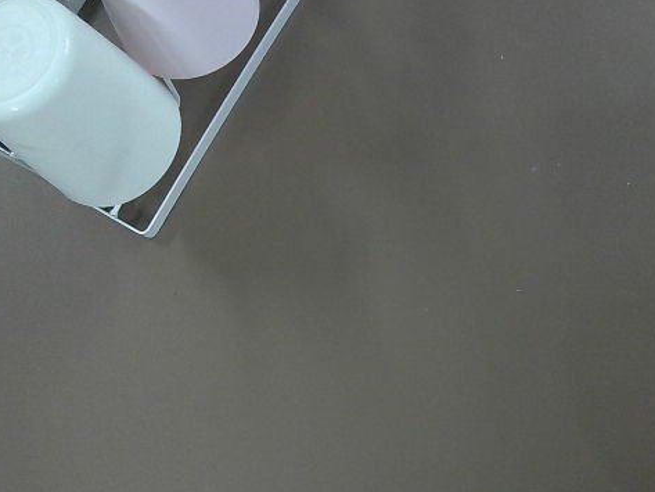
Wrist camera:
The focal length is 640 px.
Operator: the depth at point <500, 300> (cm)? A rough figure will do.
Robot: Somewhere near 38 cm.
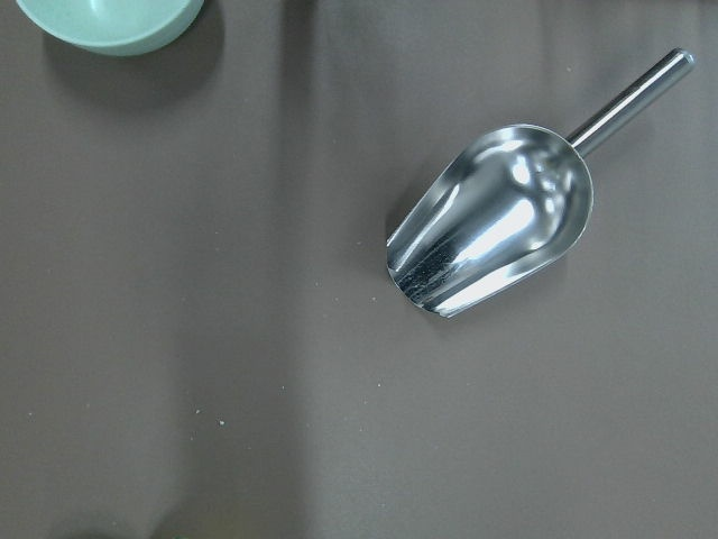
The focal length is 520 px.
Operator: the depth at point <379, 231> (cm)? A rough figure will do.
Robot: Somewhere near 39 cm.
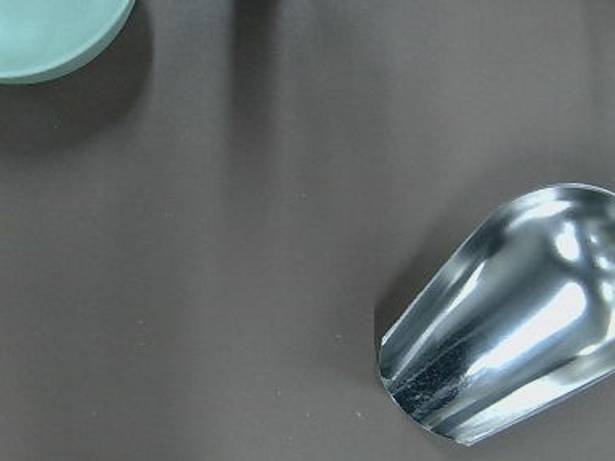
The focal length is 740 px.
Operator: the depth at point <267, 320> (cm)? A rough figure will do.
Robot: Somewhere near 40 cm.
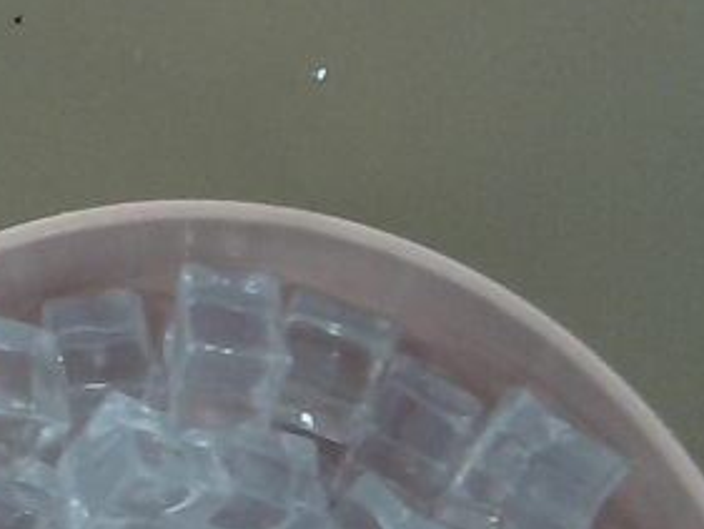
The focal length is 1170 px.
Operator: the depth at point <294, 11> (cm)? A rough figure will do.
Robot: Somewhere near 31 cm.
